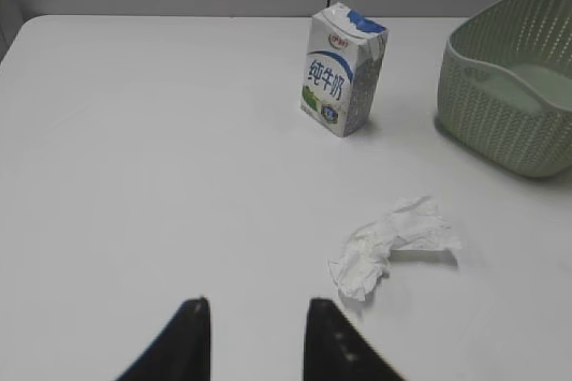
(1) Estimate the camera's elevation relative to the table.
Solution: It's 13.9 inches up.
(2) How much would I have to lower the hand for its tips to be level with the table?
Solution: I'd estimate 9.6 inches.
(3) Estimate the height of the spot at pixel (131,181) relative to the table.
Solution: It's 0.0 inches up.
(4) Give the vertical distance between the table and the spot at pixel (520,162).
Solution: It's 0.9 inches up.
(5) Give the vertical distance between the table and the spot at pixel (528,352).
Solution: It's 0.0 inches up.
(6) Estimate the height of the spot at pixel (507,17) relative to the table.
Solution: Its height is 2.9 inches.
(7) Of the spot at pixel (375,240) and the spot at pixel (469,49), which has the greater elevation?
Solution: It's the spot at pixel (469,49).
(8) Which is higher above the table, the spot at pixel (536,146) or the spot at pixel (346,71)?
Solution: It's the spot at pixel (346,71).
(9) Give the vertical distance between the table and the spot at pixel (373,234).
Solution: Its height is 0.6 inches.
